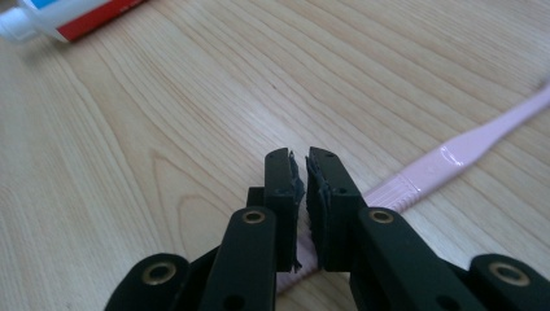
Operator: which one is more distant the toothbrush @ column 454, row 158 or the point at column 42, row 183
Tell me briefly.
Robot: It would be the point at column 42, row 183.
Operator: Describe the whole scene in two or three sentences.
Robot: A black two-fingered gripper reaches over a light wood-grain surface, with a pink toothbrush lying diagonally beneath and beside its fingertips. In the upper left corner, part of a white, red and blue tube or bottle is visible, cut off by the edge of the photo.
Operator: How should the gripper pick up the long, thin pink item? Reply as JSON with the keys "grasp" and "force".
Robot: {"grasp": "close the jaws across the narrow width of the handle", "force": "gentle but firm"}
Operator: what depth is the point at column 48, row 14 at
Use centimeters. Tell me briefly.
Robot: The depth is 16.6 centimetres.
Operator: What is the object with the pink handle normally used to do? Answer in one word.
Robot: Brushing
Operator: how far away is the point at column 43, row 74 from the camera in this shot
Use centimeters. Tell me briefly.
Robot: Close to 18.2 centimetres.
